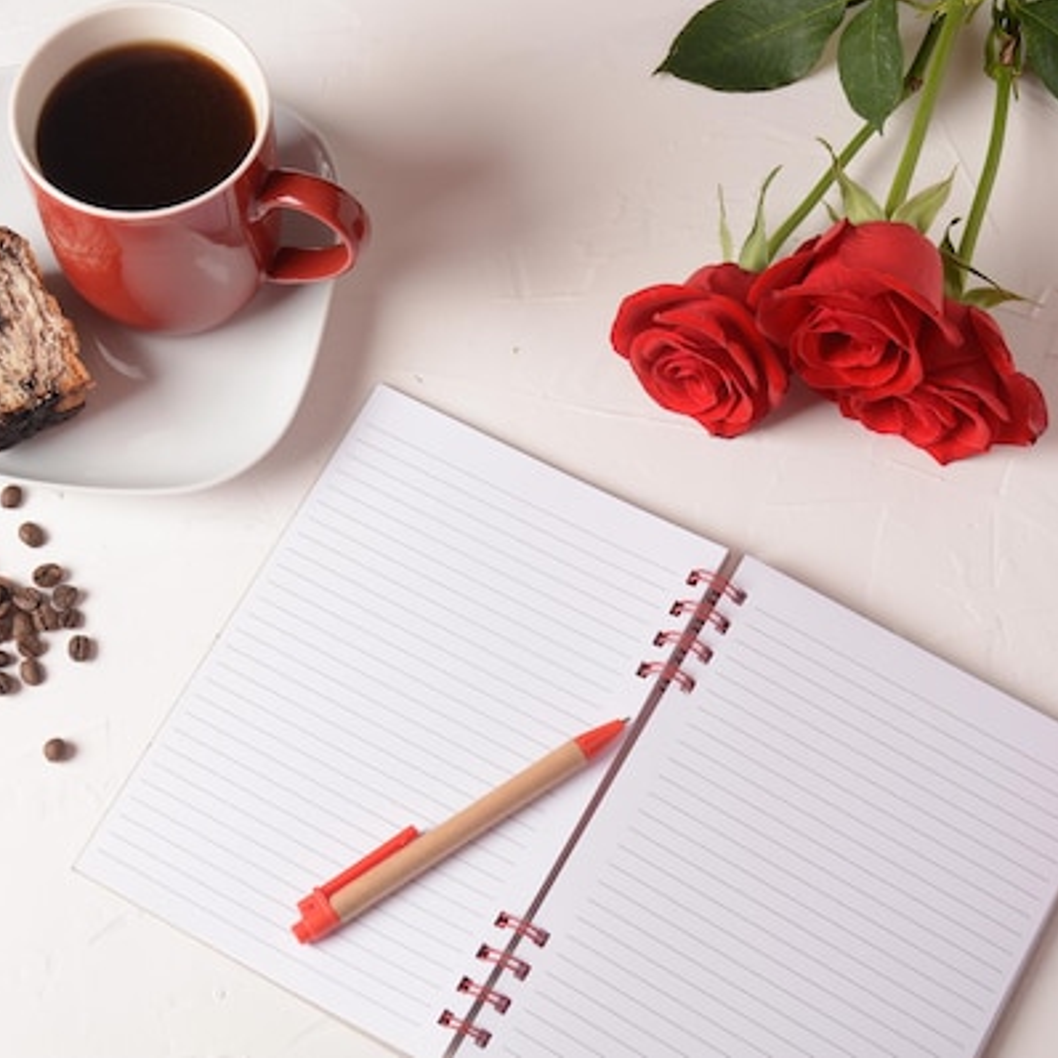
### Please report the distance between the lens and the surface at (700, 540).
[A] 919 millimetres
[B] 1705 millimetres
[A] 919 millimetres

### From this vantage point, how far off is the spiral binding at (652, 668)?
[A] 415 millimetres
[B] 910 millimetres
[C] 190 millimetres
[B] 910 millimetres

### The surface at (673, 814) — depth?
[A] 2483 millimetres
[B] 1768 millimetres
[C] 897 millimetres
[D] 1259 millimetres
[C] 897 millimetres

